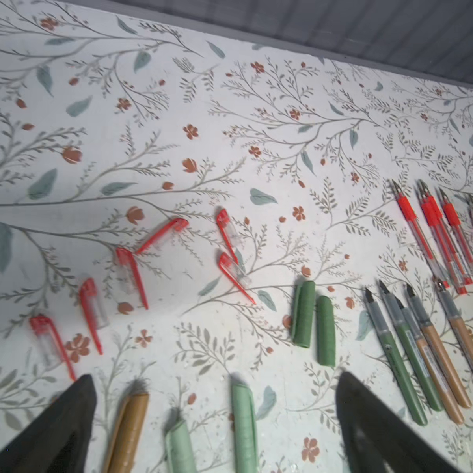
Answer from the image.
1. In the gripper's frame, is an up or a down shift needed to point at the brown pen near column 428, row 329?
down
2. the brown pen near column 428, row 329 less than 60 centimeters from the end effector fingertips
yes
